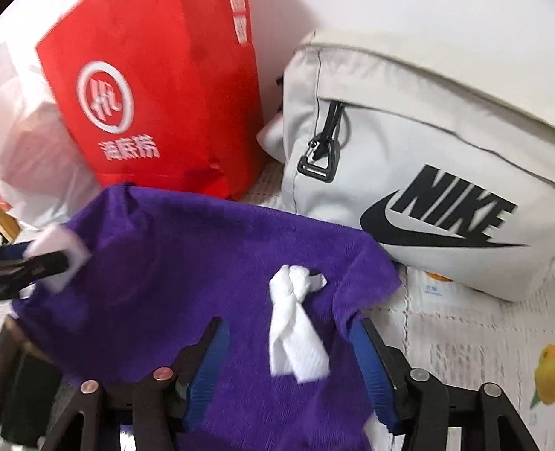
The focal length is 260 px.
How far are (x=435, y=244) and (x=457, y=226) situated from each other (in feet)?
0.079

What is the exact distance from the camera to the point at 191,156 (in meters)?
0.234

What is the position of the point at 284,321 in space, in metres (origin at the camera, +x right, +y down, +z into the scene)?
(0.005, 0.068, 0.179)

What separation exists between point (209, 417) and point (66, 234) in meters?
0.200

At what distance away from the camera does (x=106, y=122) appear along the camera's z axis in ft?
0.730

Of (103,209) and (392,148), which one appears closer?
(392,148)

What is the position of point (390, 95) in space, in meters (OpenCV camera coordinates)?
(0.077, -0.095, 0.158)

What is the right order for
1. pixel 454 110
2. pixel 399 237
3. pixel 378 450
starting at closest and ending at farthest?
pixel 378 450
pixel 454 110
pixel 399 237

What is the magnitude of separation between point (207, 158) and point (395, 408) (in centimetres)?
23.3

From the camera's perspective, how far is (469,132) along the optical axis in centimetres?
14.0

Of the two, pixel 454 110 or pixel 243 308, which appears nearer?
pixel 454 110

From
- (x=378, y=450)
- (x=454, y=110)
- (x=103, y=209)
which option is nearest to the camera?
(x=378, y=450)

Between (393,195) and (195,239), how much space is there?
0.191 metres

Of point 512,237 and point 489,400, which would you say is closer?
point 489,400

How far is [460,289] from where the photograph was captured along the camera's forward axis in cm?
19.5

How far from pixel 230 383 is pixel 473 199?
222mm

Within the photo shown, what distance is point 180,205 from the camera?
264 mm

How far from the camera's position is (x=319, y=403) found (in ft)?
0.433

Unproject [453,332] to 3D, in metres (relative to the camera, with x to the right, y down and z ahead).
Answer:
(0.148, 0.086, 0.171)

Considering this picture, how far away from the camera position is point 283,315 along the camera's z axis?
18.2 cm

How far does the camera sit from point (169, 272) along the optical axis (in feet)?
0.777

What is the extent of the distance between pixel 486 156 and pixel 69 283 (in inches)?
16.51

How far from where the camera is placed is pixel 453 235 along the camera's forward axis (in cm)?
16.6
